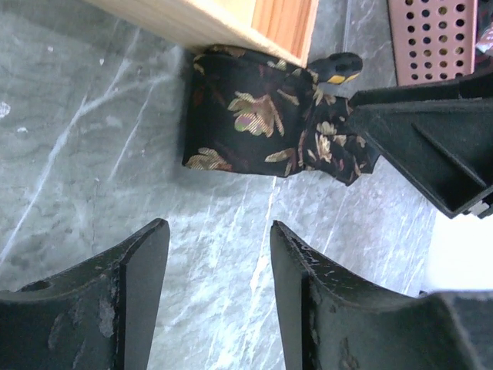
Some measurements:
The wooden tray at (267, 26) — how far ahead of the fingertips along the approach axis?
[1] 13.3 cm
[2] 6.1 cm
1
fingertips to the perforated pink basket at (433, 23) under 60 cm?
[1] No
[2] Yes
2
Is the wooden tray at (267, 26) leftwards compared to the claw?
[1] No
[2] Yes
1
